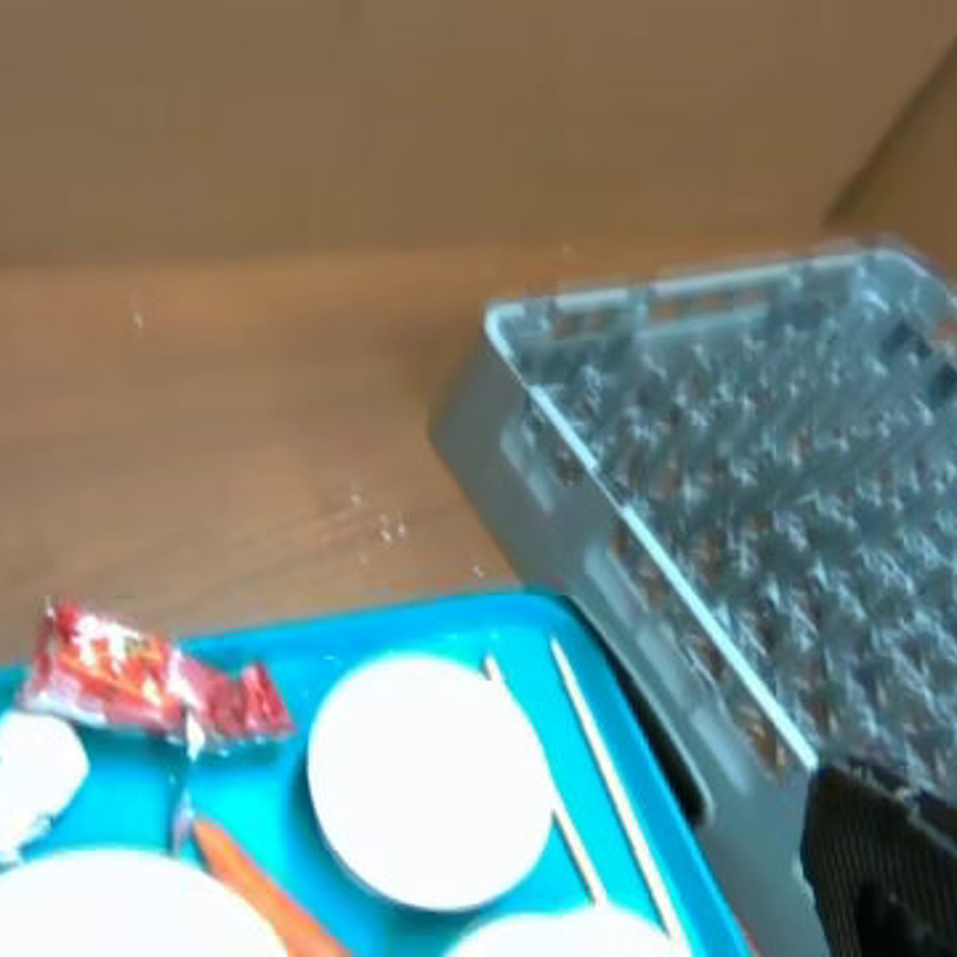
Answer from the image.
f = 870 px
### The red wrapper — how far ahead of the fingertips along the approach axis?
26.2 centimeters

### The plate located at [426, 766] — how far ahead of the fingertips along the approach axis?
24.9 centimeters

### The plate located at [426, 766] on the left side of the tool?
no

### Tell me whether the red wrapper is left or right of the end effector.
left

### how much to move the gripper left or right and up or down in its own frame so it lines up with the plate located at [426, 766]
1.5 centimeters to the right, 24.2 centimeters down

